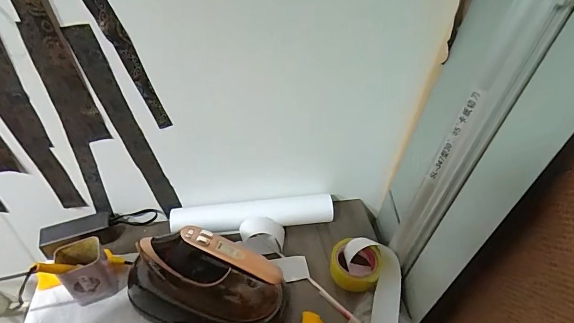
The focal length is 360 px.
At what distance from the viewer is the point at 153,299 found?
0.652 metres

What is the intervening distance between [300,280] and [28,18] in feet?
2.084

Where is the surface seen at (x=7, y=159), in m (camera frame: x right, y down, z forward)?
(-0.527, -0.003, 0.681)

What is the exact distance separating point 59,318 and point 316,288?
48.5cm

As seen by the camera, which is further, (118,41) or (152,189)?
(152,189)

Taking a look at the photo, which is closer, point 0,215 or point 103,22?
point 103,22

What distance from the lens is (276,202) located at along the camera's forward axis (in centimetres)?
81.3

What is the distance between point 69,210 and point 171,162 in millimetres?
258

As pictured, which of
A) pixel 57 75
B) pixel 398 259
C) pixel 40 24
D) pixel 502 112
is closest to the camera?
pixel 502 112

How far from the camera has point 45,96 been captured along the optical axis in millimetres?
612

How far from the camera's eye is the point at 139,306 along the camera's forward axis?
26.17 inches

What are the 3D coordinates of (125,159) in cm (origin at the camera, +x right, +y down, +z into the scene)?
(-32.4, -0.4, 72.4)

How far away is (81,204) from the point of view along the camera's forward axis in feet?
2.557

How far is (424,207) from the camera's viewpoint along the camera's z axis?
0.637 metres

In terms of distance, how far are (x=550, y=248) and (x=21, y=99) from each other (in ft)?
2.664

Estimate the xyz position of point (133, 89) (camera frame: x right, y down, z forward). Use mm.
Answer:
(-264, -124, 621)

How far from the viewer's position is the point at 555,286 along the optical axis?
0.432 m

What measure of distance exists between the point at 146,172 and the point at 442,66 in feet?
2.005

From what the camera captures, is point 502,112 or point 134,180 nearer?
point 502,112

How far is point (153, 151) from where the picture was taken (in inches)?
28.34

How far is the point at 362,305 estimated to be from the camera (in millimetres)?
693

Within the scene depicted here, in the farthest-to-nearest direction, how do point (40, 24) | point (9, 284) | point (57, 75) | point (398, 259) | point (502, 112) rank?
point (9, 284) > point (398, 259) > point (57, 75) > point (40, 24) > point (502, 112)

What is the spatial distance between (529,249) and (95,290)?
2.301 ft
